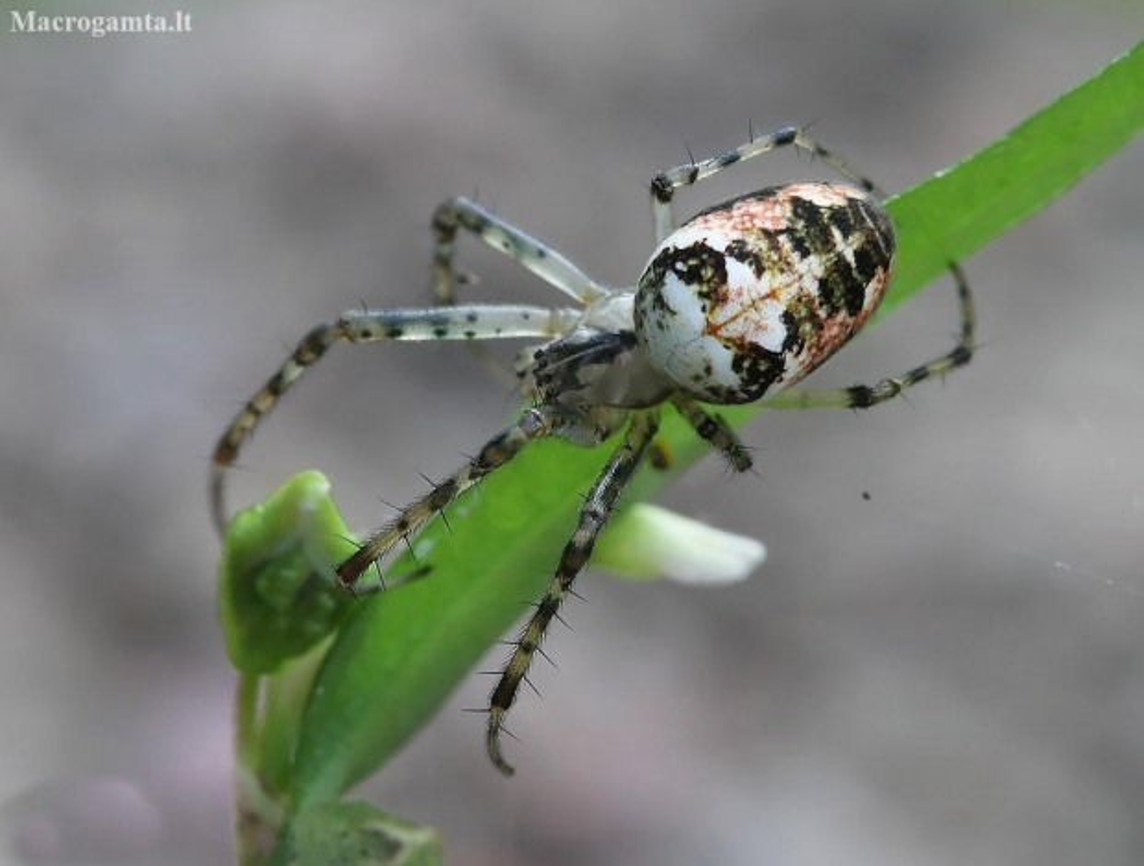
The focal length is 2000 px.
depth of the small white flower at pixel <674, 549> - 3.8 centimetres
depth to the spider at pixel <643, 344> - 4.4 centimetres
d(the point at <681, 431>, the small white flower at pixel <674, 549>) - 0.3 centimetres
